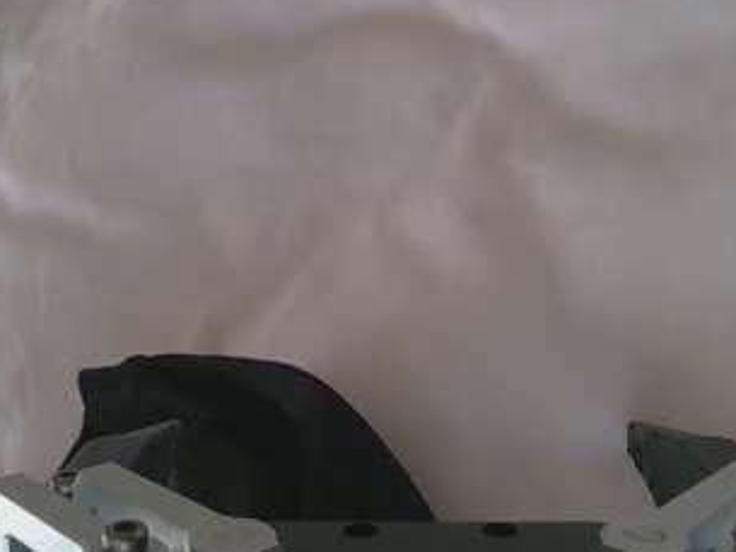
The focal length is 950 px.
est. distance point (232,418) to point (264,184) (m) = 0.116
point (264,184) distance from viewpoint (m) = 0.367
3D distance between point (211,235) and point (418,162) (m) = 0.096
point (211,235) or point (418,162) farther away = point (211,235)
est. distance point (515,222) to point (532,63) (m) = 0.062
farther item, point (462,47) vs point (515,222) = point (462,47)
